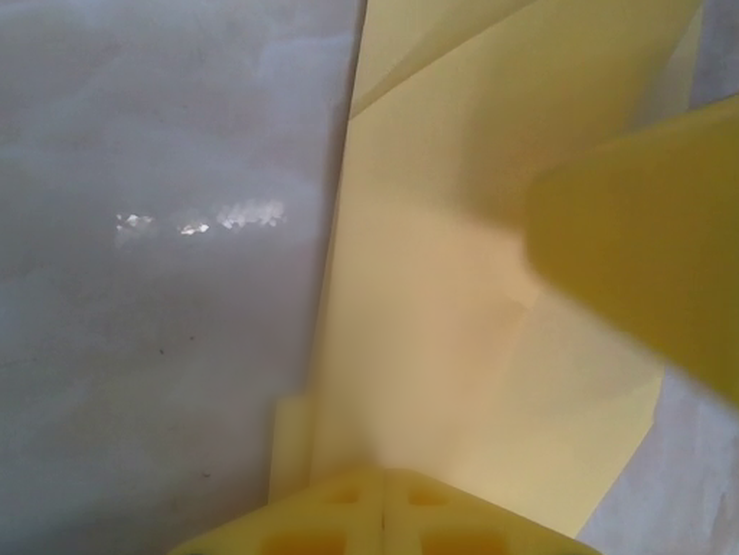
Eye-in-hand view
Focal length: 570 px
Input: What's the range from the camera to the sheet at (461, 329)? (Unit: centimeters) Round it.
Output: 10 cm
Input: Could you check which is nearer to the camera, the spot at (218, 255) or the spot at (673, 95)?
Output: The spot at (218, 255)
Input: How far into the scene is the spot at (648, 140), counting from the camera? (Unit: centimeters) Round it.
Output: 7 cm
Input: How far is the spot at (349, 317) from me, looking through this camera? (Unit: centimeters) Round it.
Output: 9 cm
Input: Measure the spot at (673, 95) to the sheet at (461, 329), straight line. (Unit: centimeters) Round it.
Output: 8 cm
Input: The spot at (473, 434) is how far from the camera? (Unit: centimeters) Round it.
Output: 11 cm
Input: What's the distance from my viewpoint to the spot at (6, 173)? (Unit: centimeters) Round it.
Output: 6 cm
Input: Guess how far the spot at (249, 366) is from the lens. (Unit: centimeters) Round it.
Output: 8 cm
